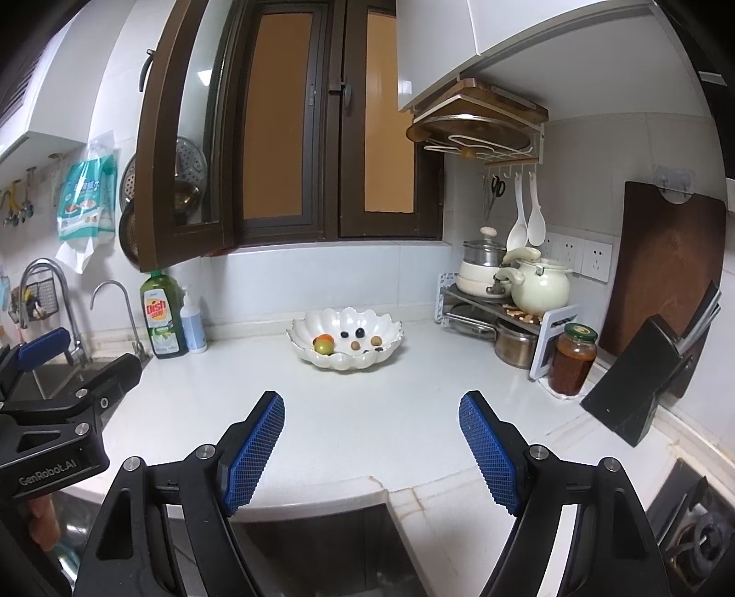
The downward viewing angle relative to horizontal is 17°.
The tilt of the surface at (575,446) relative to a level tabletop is 0°.
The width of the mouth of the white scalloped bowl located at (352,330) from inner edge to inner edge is 27 cm.
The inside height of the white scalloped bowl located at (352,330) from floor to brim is 6 cm.
